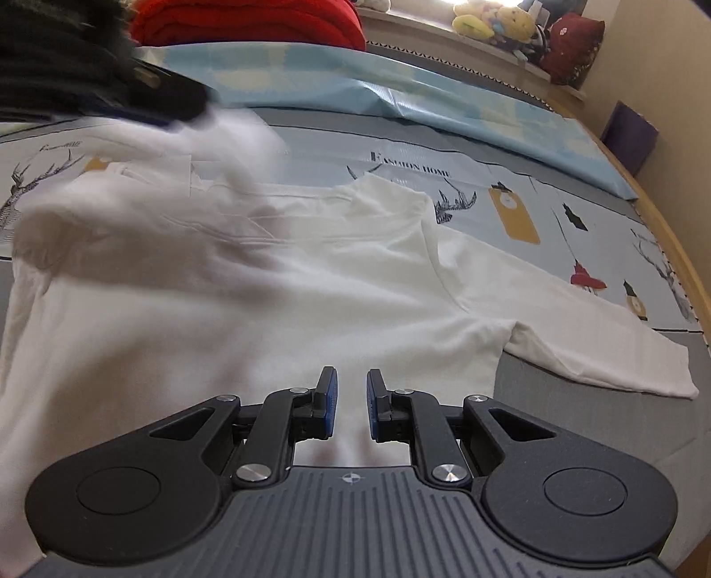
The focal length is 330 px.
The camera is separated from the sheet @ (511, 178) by 519 mm.
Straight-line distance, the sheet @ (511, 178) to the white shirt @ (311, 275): 431 mm.
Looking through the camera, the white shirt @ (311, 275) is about 308 mm away.
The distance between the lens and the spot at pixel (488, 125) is 644 mm.
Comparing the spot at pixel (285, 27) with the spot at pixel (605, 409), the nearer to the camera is the spot at pixel (605, 409).
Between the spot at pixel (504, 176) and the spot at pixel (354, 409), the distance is 487 mm.
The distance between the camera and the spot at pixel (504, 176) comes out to 516 mm.
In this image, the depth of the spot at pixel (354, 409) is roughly 238 mm.
